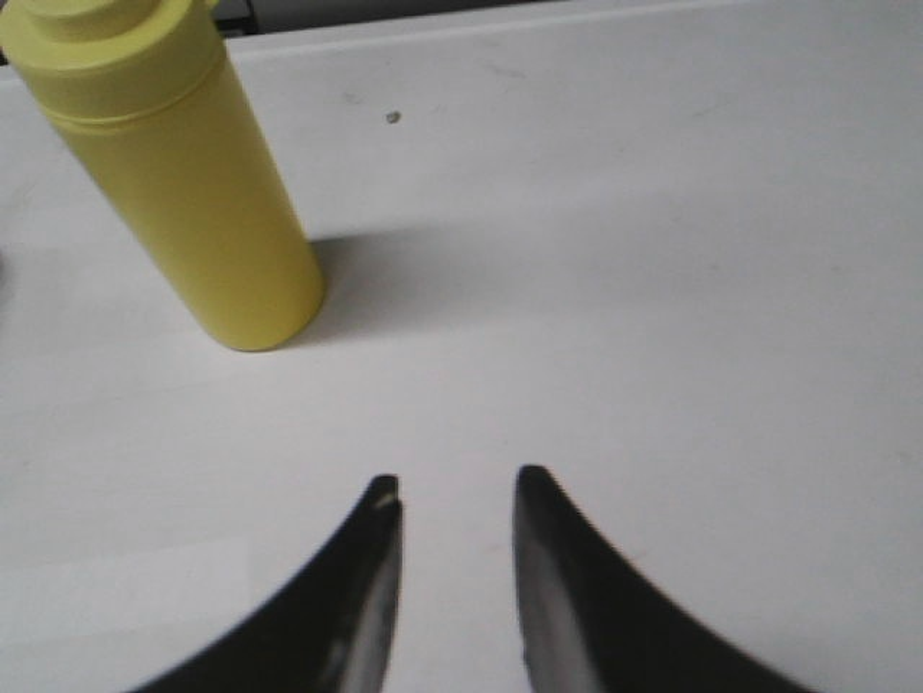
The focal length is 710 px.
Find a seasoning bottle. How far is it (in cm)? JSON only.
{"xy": [180, 173], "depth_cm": 23.9}
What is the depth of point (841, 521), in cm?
28.2
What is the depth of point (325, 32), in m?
0.46
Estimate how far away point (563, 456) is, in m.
0.30
